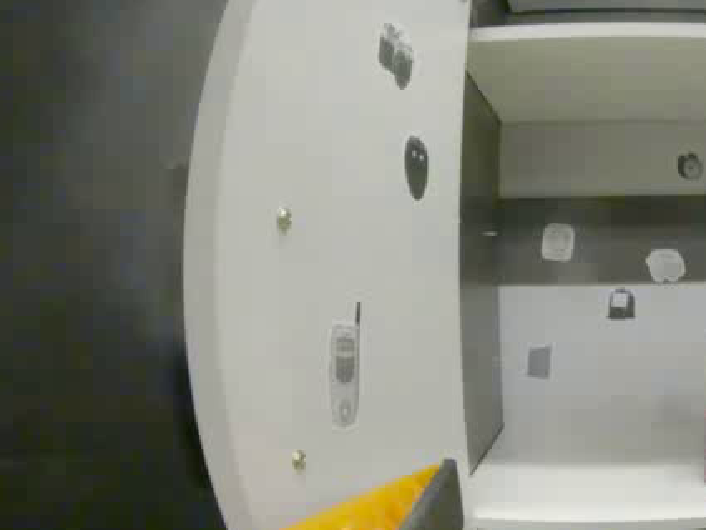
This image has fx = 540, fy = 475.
Ranking the point at 534,386 and the point at 303,163 by depth, the farther comes out as the point at 534,386.
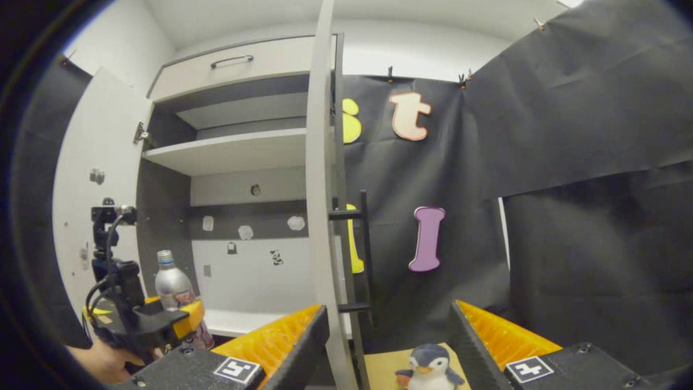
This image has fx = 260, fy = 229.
Ranking the point at 302,36 and the point at 365,34 by depth, the farther comes out as the point at 365,34.
